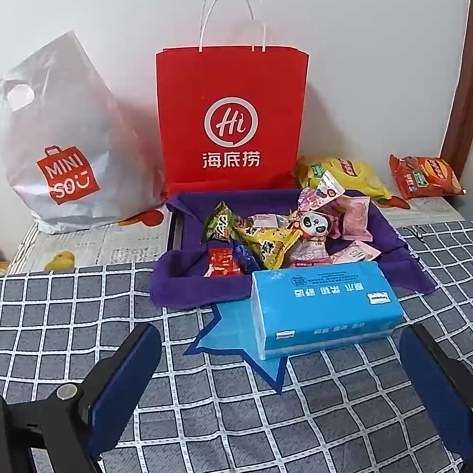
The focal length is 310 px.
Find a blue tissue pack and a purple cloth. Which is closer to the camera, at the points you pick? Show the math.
Blue tissue pack: pixel (320, 307), depth ≈ 30.9 cm
Purple cloth: pixel (180, 285), depth ≈ 34.4 cm
Compare the depths: 30.9 < 34.4
Closer to the camera: blue tissue pack
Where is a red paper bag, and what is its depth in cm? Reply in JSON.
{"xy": [228, 103], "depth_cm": 43.6}
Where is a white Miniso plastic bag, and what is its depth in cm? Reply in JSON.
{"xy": [66, 144], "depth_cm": 35.3}
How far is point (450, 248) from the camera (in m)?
0.501
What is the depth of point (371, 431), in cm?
24.8
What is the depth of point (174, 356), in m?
0.306
